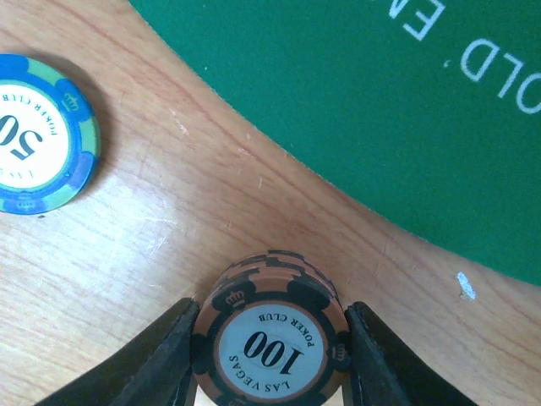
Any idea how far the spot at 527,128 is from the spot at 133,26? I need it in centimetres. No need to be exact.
11
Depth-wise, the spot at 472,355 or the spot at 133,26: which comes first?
spot at 133,26
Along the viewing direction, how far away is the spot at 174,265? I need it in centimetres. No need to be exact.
10
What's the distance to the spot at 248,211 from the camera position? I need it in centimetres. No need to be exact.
9
